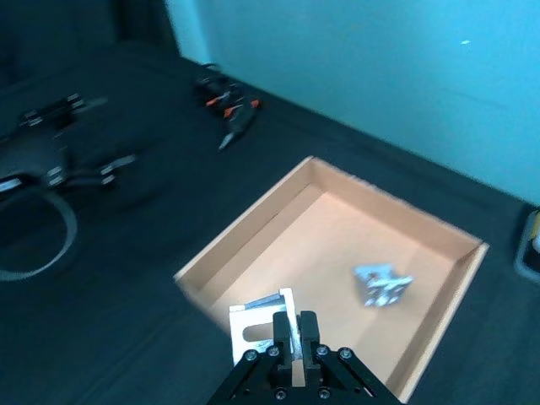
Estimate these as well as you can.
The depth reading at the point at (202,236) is 36.9 cm.
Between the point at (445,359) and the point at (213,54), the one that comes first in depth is the point at (445,359).
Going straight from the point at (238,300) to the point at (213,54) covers 92.8 cm.
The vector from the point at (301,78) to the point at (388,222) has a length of 60.4 cm.
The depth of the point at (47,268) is 34.8 cm.
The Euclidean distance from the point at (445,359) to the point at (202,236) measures 25.9 cm.
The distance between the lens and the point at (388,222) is 36.5 cm.
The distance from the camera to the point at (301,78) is 85.8 cm.
